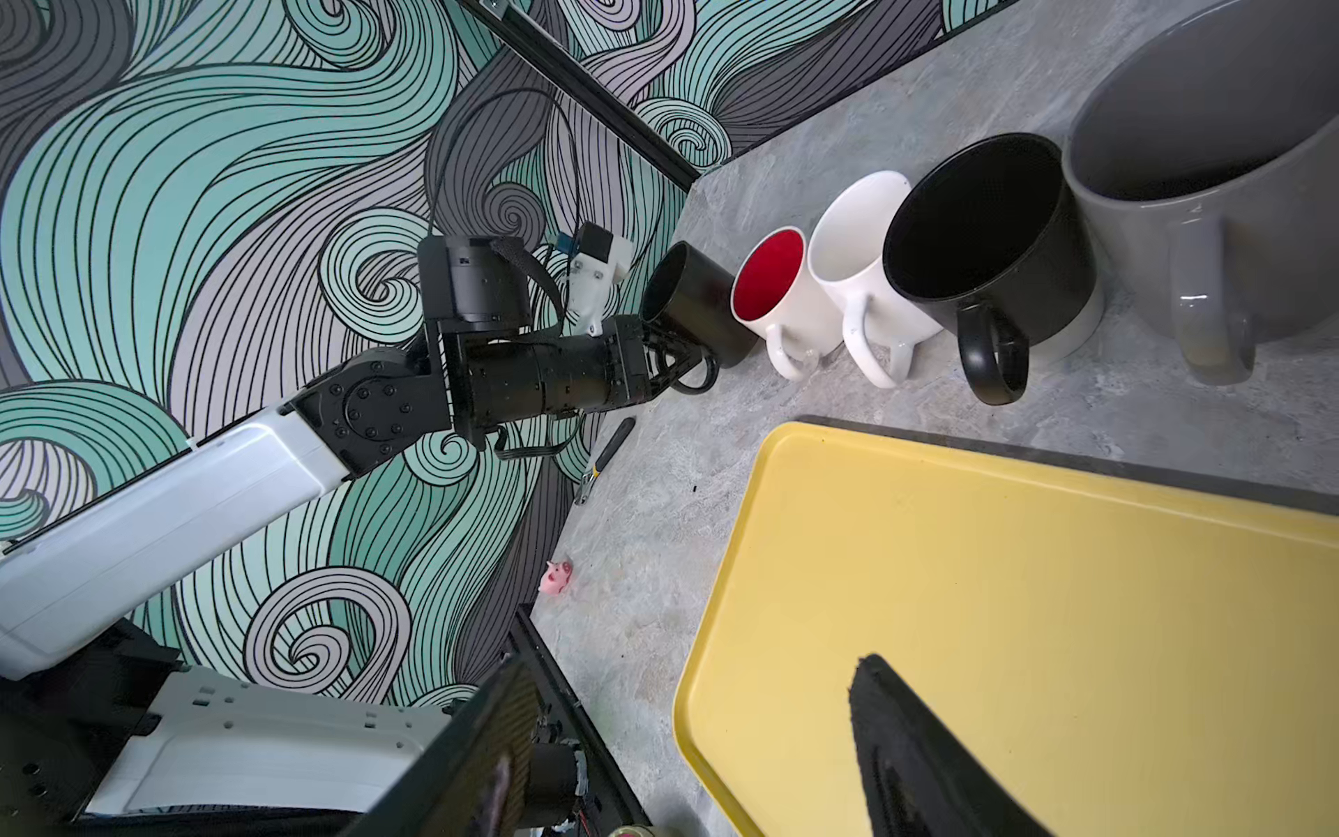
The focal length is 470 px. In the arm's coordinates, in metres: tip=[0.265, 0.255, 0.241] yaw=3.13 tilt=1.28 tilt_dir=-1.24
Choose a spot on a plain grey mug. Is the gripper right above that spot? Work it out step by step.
Plain grey mug: at (1201, 149)
Spot straight below the gripper: (1061, 744)
Error right in the picture ≈ 0.157 m
Error up in the picture ≈ 0.187 m
Picture right, in the arm's axes = (cos(yaw), sin(yaw)) = (cos(3.13), sin(3.13)) = (-1.000, 0.012)
Picture up, in the arm's axes = (-sin(yaw), cos(yaw)) = (-0.012, -1.000)
Move = error right × picture right + error up × picture up = 0.157 × (-1.000, 0.012) + 0.187 × (-0.012, -1.000) = (-0.159, -0.185) m
New position = tip + move = (0.265, 0.255) + (-0.159, -0.185) = (0.106, 0.070) m
Distance to move = √((-0.159)² + (-0.185)²) = 0.244 m
Lined up (within 0.02 m)? 0.244 ≥ 0.02, so no
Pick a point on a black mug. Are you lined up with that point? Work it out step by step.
Black mug: at (987, 257)
Spot straight below the gripper: (1061, 744)
Error right in the picture ≈ 0.073 m, ignoring height (the point only appears left of the landing spot because of the viewpoint)
Error up in the picture ≈ 0.230 m
Picture right, in the arm's axes = (cos(yaw), sin(yaw)) = (cos(3.13), sin(3.13)) = (-1.000, 0.012)
Picture up, in the arm's axes = (-sin(yaw), cos(yaw)) = (-0.012, -1.000)
Move = error right × picture right + error up × picture up = 0.073 × (-1.000, 0.012) + 0.230 × (-0.012, -1.000) = (-0.076, -0.229) m
New position = tip + move = (0.265, 0.255) + (-0.076, -0.229) = (0.189, 0.026) m
Distance to move = √((-0.076)² + (-0.229)²) = 0.241 m
Lined up (within 0.02 m)? 0.241 ≥ 0.02, so no
